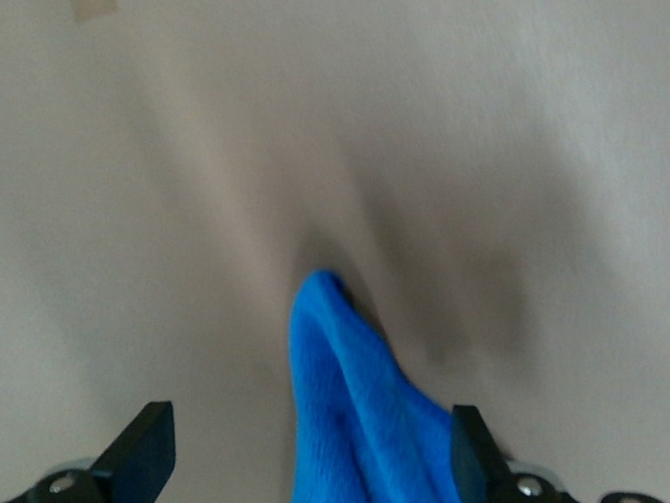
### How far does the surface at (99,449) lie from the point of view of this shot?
From the viewpoint of this photo, the surface at (99,449) is 25.2 cm away.

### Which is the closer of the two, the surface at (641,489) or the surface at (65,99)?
Comparing how far the surface at (641,489) and the surface at (65,99) are from the camera, the nearer is the surface at (641,489).

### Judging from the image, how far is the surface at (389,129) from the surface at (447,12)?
Measured in 3D, the distance from the surface at (389,129) to the surface at (447,12) is 4.6 cm.

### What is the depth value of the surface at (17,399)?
In this image, the depth of the surface at (17,399) is roughly 26.1 cm.

